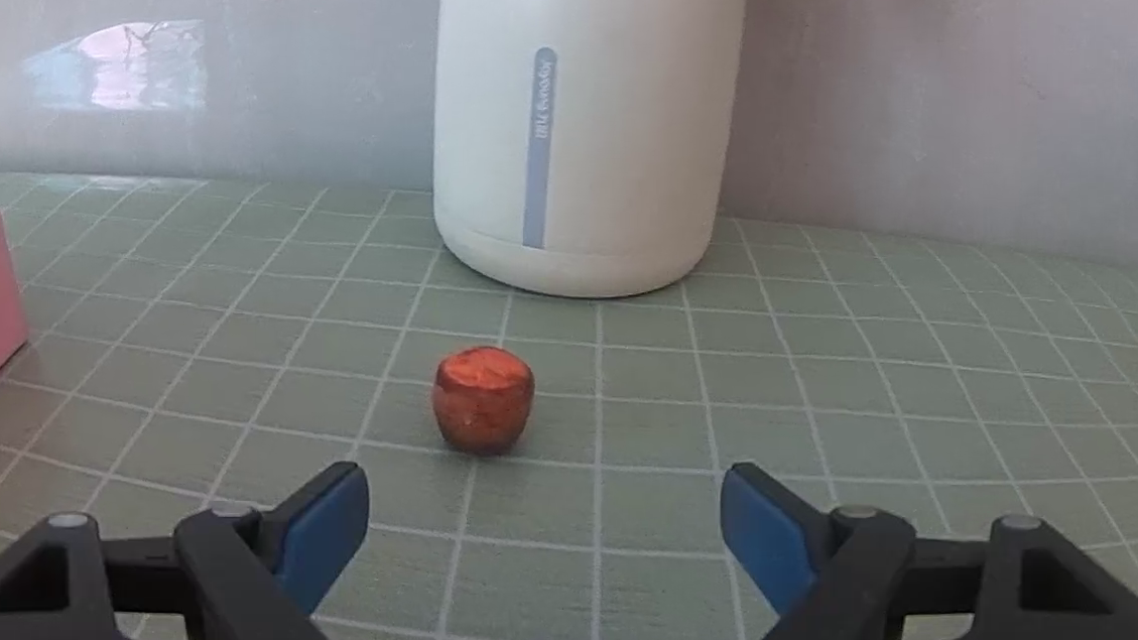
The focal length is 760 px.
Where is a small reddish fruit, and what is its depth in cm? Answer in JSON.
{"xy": [482, 394], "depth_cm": 20.2}
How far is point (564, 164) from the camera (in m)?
0.270
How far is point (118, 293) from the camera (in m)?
0.278
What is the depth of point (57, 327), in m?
0.252
